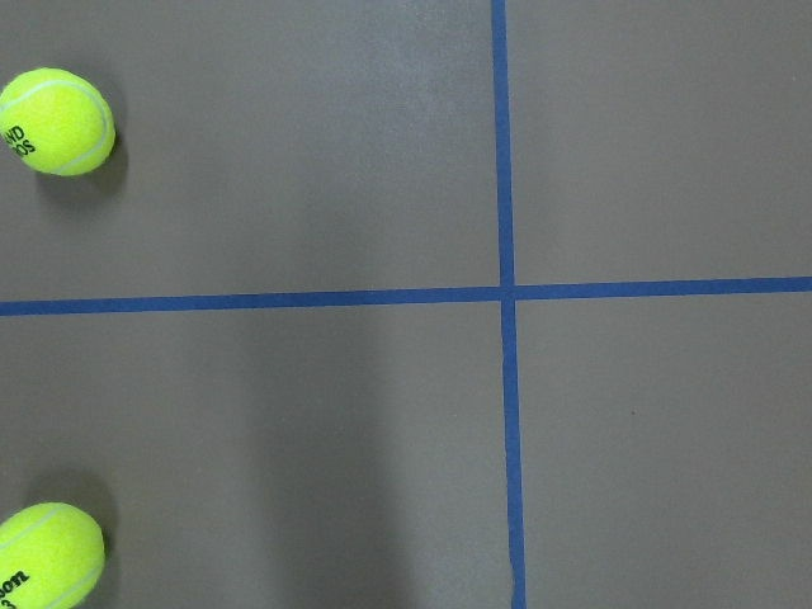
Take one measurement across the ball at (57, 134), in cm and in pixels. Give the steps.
Physical size ≈ 6.6 cm
Opposite edges: (57, 69), (57, 174)
Size in the image = 174 − 69 = 105 px
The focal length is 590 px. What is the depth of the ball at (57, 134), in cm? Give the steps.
Depth = focal length × physical size / size in the image = 590 × 6.6 / 105 = 37.1 cm
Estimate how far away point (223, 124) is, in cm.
42.0
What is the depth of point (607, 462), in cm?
39.7
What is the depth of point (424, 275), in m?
0.409
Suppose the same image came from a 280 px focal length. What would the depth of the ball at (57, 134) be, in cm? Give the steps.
Depth = focal length × physical size / size in the image = 280 × 6.6 / 105 = 17.6 cm
